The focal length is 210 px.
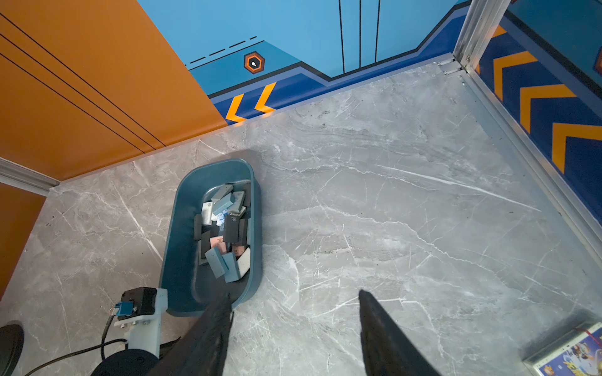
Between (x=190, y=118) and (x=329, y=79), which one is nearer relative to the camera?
(x=329, y=79)

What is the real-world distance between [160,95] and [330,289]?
52.3cm

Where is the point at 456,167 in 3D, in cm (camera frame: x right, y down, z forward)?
(27.7, -2.6, 36.0)

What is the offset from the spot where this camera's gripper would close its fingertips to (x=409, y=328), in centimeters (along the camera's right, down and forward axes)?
(15.7, 13.4, 19.3)

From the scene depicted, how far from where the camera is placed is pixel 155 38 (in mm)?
387

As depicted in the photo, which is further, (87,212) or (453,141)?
(87,212)

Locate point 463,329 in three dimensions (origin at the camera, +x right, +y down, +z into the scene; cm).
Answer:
(22.0, 17.7, 27.4)

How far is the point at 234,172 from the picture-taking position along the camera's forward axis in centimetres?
43.7

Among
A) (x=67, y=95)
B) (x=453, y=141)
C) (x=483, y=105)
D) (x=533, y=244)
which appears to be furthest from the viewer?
(x=67, y=95)

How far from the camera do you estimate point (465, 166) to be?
35.6cm

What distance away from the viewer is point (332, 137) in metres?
0.452

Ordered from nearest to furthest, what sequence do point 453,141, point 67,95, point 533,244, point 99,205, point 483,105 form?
point 533,244
point 453,141
point 483,105
point 67,95
point 99,205

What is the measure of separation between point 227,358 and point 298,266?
0.167 metres

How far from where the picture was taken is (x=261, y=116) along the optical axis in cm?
55.5

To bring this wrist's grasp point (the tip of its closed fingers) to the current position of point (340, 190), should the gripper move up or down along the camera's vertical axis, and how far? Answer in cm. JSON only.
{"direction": "up", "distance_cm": 3.9}

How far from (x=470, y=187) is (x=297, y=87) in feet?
1.307

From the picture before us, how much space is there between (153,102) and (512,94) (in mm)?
762

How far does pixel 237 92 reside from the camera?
19.88 inches

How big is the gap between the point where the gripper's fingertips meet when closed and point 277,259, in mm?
289

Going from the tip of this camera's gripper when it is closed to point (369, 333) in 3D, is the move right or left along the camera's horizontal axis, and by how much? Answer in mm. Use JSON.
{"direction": "right", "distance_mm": 30}

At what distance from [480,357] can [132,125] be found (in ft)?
2.564

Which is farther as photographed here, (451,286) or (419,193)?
(419,193)

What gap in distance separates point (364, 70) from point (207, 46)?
0.350 metres

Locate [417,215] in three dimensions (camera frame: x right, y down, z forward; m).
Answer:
(0.202, 0.048, 0.345)

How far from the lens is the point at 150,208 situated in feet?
1.643

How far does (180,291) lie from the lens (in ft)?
1.186

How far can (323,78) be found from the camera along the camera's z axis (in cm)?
50.5
